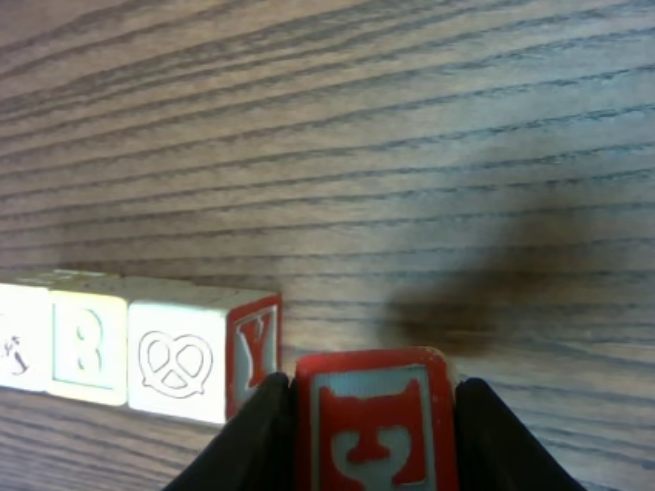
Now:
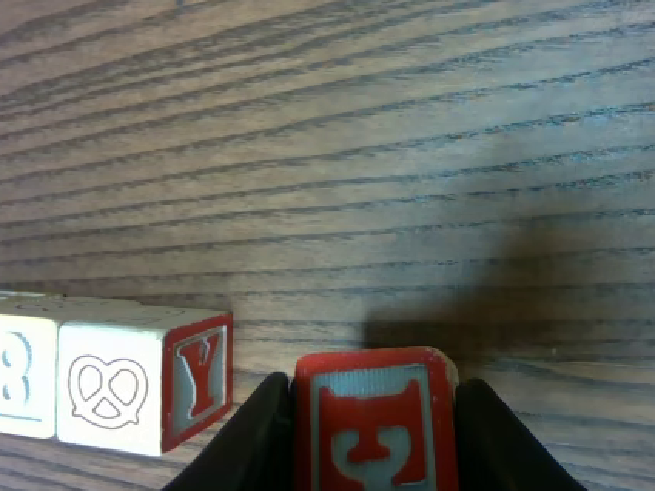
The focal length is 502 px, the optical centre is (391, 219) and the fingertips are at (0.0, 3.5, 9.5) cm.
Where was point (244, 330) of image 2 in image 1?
[292, 309]
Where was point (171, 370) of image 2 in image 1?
[233, 345]
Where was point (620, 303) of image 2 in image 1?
[651, 289]
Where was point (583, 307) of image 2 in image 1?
[615, 292]
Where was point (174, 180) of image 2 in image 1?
[226, 168]
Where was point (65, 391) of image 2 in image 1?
[135, 363]
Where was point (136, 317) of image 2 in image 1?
[196, 297]
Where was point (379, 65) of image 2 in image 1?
[424, 60]
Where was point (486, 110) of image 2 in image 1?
[527, 105]
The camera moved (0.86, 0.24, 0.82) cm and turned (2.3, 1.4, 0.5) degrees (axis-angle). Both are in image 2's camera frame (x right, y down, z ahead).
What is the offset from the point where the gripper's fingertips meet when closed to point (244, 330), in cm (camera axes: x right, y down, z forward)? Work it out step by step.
In image 1: (292, 309)
Lens distortion: small
Without the rotation = (292, 309) rotated by (-2.3, -1.4, -0.5) degrees = (279, 331)
Parallax in x = 279 − 244 = 35 px
Pixels from centre = 279 − 391 = -112 px
Depth = (focal length × move right − pixels from centre × move ahead) / parallax = (502 × 0.86 − (-112) × 0.82) / 35 = (431.72 − (-91.84)) / 35 = 523.56 / 35 = 15.0 cm
Right of the camera = (x − centre x) × depth / focal length = (244 − 391) × 15.0 / 502 = -4.4 cm
Down from the camera = (y − centre y) × depth / focal length = (330 − 219) × 15.0 / 502 = 3.3 cm
Offset = (right, down, depth) − fingertips = (-4.4, 3.3, 15.0) − (0.0, 3.5, 9.5) = (-4.4, -0.2, 5.5) cm
Would the fingertips close on that exact spot? no
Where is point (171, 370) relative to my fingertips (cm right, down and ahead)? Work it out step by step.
In image 1: (233, 345)
Lens distortion: small
Without the rotation = (233, 345) rotated by (-2.3, -1.4, -0.5) degrees = (219, 369)
Parallax in x = 219 − 171 = 48 px
Pixels from centre = 219 − 391 = -172 px
Depth = (focal length × move right − pixels from centre × move ahead) / parallax = (502 × 0.86 − (-172) × 0.82) / 48 = (431.72 − (-141.04)) / 48 = 572.76 / 48 = 11.9 cm
Right of the camera = (x − centre x) × depth / focal length = (171 − 391) × 11.9 / 502 = -5.2 cm
Down from the camera = (y − centre y) × depth / focal length = (370 − 219) × 11.9 / 502 = 3.6 cm
Offset = (right, down, depth) − fingertips = (-5.2, 3.6, 11.9) − (0.0, 3.5, 9.5) = (-5.2, 0.1, 2.4) cm
Would the fingertips close on that exact spot? no
